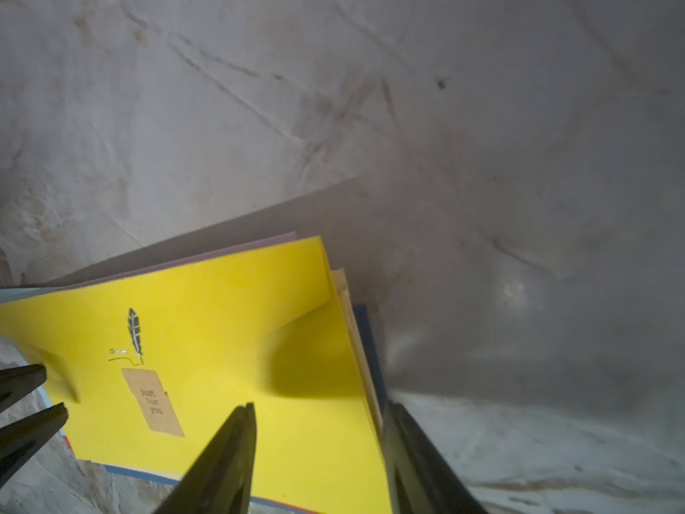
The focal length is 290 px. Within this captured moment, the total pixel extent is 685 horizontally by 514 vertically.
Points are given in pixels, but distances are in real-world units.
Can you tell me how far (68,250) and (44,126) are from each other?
0.05 meters

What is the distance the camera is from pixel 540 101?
0.07 metres

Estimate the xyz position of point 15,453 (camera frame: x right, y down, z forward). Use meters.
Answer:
(-0.173, 0.097, 0.139)

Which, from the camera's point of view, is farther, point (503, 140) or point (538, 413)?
point (538, 413)

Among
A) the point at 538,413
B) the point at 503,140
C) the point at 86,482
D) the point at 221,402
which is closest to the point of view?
the point at 503,140

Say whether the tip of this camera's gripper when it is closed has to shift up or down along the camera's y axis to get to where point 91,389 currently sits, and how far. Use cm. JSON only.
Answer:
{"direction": "down", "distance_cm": 1.9}

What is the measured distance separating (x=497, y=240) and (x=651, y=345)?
1.79 inches

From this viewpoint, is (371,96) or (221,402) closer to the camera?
(371,96)

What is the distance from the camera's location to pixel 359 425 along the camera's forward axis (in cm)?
9.8

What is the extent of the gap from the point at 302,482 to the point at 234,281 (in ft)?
0.28

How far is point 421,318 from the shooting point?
94mm

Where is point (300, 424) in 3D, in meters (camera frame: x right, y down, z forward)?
(-0.016, 0.058, 0.106)

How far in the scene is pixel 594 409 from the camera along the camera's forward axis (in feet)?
0.30

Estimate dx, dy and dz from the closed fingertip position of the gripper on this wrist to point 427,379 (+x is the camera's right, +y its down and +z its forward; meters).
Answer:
(0.036, -0.011, 0.006)

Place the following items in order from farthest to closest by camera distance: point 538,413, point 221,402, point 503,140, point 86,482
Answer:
point 86,482, point 221,402, point 538,413, point 503,140

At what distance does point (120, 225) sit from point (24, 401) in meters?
0.20

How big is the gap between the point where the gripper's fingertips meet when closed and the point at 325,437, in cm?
1.5

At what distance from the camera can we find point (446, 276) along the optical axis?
87mm

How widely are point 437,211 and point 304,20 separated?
0.06 meters

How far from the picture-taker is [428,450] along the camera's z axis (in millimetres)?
74

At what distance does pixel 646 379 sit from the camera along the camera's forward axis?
84 mm

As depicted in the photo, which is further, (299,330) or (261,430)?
(261,430)

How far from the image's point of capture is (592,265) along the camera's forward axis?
7.7 centimetres

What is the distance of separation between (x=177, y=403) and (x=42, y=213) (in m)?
0.10

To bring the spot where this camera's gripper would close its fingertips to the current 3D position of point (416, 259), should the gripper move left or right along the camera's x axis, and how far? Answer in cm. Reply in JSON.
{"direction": "right", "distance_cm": 2.9}

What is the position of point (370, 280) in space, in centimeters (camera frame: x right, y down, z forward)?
(0.8, 0.7, 9.4)

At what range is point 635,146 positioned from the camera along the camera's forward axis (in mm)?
67
